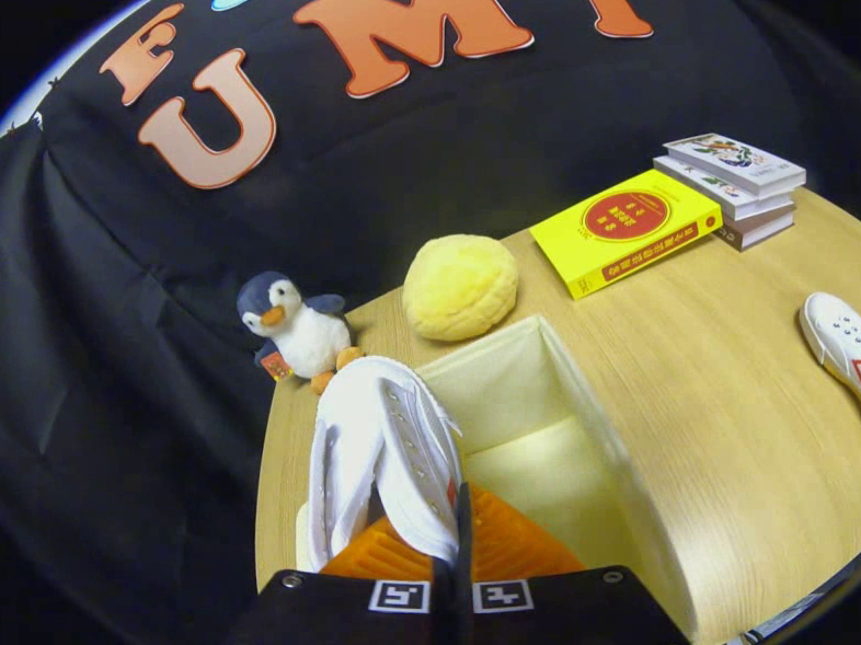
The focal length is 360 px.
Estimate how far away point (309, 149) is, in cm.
55.3
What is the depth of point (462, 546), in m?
0.09
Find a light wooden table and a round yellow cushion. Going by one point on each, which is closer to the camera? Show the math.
Light wooden table: pixel (747, 446), depth ≈ 23.1 cm
Round yellow cushion: pixel (460, 287), depth ≈ 43.5 cm
Compare the depths: 23.1 < 43.5
Closer: light wooden table
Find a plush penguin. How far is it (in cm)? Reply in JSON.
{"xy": [295, 326], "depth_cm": 52.3}
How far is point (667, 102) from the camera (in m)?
0.48
